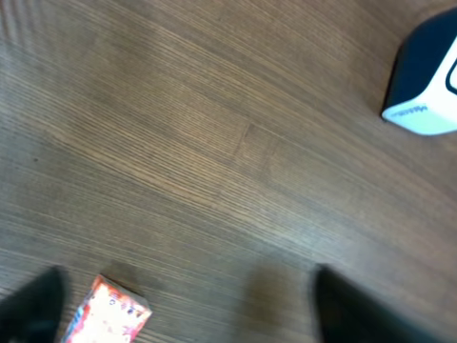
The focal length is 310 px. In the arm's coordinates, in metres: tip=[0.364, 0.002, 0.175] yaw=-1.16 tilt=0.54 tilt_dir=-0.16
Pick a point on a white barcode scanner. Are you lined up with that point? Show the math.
White barcode scanner: pixel (441, 91)
Going straight down, the gripper lands at: (124, 207)
Offset right in the image ~ 0.305 m
Offset up in the image ~ 0.117 m
Image right, in the arm's axes = (cos(yaw), sin(yaw)) = (cos(-1.16), sin(-1.16)) = (0.399, -0.917)
Image up, in the arm's axes = (-sin(yaw), cos(yaw)) = (0.917, 0.399)
Move = offset right * image right + offset up * image up = 0.305 * (0.399, -0.917) + 0.117 * (0.917, 0.399) = (0.229, -0.233) m
Goal = tip + move = (0.364, 0.002) + (0.229, -0.233) = (0.593, -0.231) m
Distance to move = sqrt(0.229**2 + (-0.233)**2) = 0.327 m
Lined up (within 0.02 m)? 0.327 >= 0.02, so no
